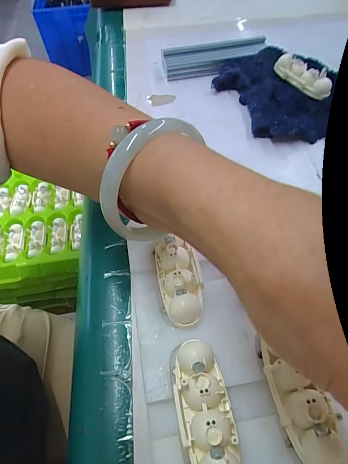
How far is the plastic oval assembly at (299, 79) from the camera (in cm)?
30.9
